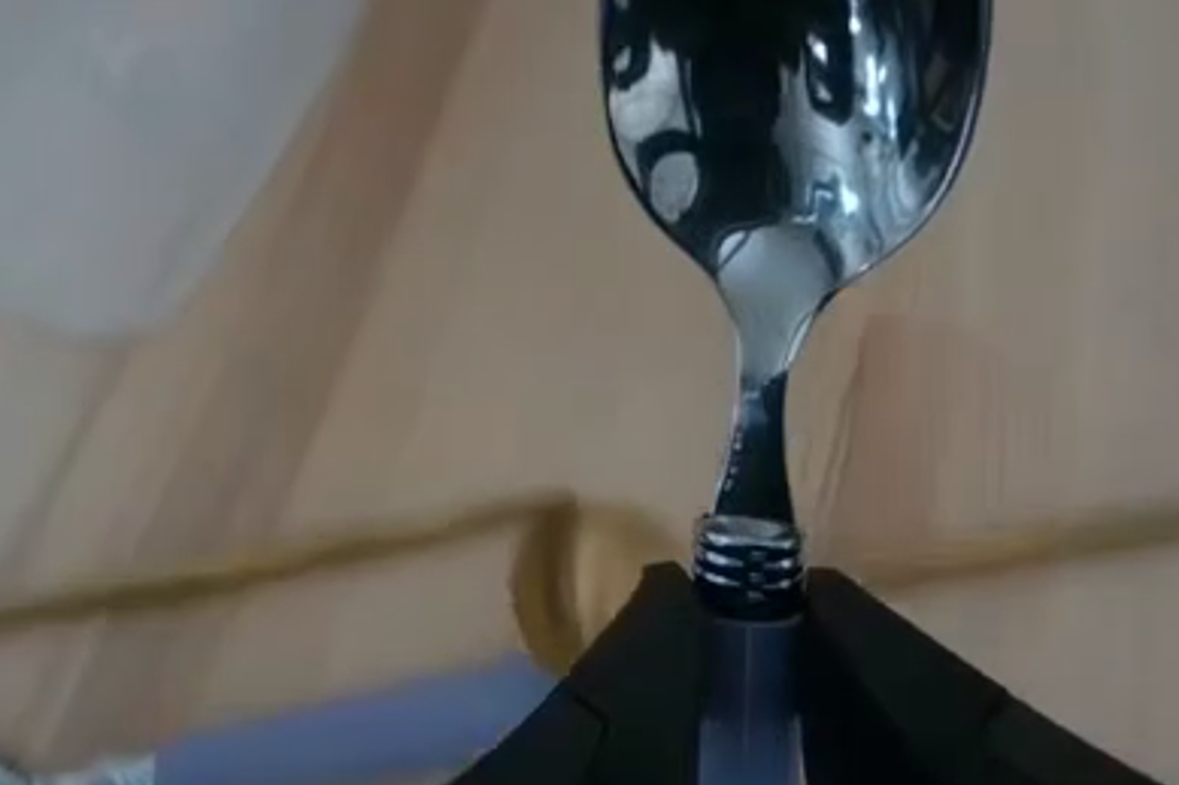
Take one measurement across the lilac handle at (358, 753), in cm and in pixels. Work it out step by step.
Physical size ≈ 1.5 cm
Edge pixels: (346, 702), (366, 782)
Apparent size = √((366 − 346)² + (782 − 702)²) = 82 px
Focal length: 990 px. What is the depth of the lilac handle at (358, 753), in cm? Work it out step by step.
Distance = focal length × physical size / apparent size = 990 × 1.5 / 82 = 18.1 cm
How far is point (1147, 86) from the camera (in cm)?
24.3
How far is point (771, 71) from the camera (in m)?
0.09
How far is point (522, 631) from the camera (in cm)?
17.9
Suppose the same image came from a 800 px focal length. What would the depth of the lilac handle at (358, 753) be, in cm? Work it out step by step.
Distance = focal length × physical size / apparent size = 800 × 1.5 / 82 = 14.6 cm
